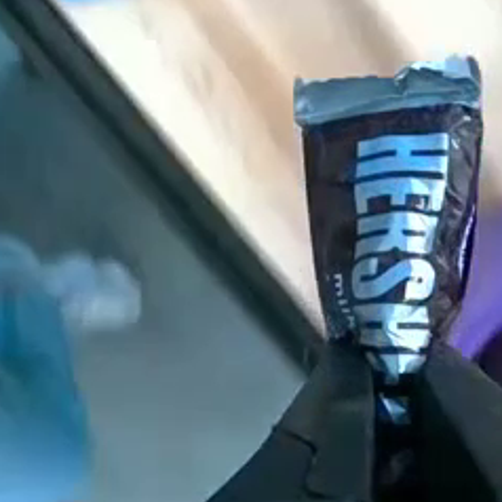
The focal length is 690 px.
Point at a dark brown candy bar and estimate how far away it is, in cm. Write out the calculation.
Pixel: (391, 127)
Edges: (385, 79), (421, 361)
Apparent span = √((421 - 385)² + (361 - 79)²) = 284 px
Actual span ≈ 4.1 cm
Distance from the camera = focal length · actual span / apparent span = 690 · 4.1 / 284 = 10.0 cm
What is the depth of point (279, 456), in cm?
6.9
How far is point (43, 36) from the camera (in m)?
0.25
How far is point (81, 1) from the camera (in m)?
0.25
